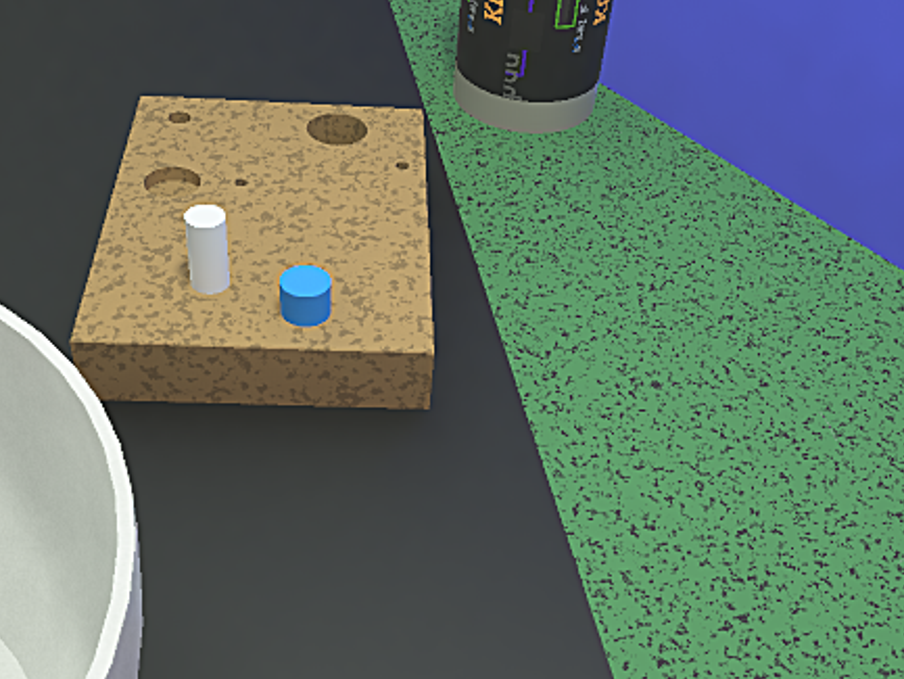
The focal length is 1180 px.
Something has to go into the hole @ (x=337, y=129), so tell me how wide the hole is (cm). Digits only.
2.3
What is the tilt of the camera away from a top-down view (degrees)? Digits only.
50
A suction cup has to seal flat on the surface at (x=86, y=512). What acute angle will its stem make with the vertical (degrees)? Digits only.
78
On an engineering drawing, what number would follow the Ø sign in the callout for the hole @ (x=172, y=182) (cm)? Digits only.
2.0
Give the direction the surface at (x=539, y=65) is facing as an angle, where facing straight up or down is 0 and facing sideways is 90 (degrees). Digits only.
90
